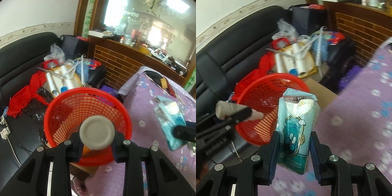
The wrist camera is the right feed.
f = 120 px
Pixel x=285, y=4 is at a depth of 1.11 m.
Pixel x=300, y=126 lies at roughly 0.11 m from the camera.
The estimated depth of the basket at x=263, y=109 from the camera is 0.41 m.
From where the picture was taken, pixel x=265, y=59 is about 0.98 m away.
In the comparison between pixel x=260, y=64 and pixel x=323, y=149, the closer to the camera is pixel x=323, y=149.
